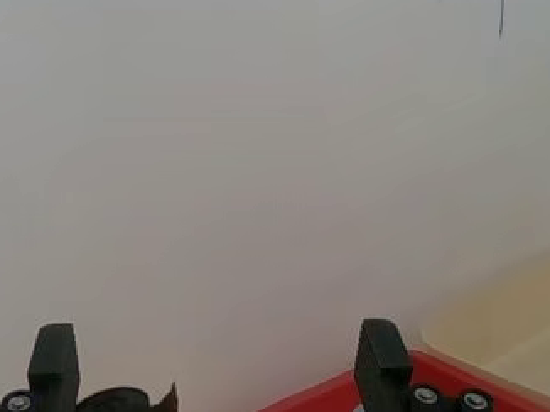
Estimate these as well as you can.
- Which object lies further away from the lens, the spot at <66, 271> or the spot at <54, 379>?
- That would be the spot at <66, 271>.
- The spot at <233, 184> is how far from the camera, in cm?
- The camera is 55 cm from the spot at <233, 184>.
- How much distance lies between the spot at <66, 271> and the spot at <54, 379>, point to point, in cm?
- approx 35 cm
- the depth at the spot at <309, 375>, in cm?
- I'd say 61 cm.
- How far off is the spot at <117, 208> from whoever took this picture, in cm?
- Approximately 50 cm.
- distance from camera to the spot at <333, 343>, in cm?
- Around 62 cm.
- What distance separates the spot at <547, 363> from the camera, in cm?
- It's roughly 65 cm from the lens.
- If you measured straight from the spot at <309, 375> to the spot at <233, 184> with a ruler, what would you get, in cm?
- Looks like 19 cm.
